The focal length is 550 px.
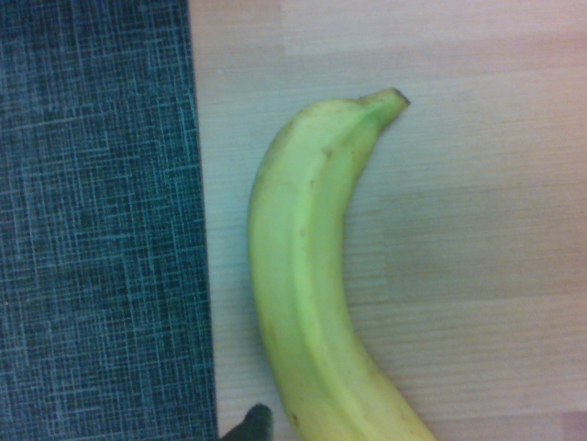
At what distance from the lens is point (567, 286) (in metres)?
0.208

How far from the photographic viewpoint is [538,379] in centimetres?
20.6

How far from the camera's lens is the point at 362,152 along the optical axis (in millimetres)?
196

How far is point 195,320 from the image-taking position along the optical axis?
0.671 meters

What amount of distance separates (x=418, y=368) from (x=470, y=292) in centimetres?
3.4

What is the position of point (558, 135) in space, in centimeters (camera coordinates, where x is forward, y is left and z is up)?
(21.1, -9.9, 3.0)

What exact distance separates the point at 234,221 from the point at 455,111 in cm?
9.4

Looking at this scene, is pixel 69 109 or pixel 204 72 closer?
pixel 204 72

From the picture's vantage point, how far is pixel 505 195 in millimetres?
210

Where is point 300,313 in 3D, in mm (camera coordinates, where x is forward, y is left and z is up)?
(173, -2, -31)

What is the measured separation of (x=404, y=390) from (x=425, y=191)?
0.075m

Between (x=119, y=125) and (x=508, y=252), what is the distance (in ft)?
1.872

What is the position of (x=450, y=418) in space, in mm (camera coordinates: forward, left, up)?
(207, -57, -75)

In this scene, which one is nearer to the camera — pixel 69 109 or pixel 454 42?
pixel 454 42

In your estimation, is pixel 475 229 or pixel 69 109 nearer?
pixel 475 229

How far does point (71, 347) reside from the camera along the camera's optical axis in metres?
0.677

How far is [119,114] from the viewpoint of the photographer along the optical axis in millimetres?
683

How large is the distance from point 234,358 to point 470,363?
88 millimetres

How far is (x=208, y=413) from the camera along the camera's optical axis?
2.180 ft

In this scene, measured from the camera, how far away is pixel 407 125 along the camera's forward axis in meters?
0.213

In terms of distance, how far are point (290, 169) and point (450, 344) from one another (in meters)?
0.092
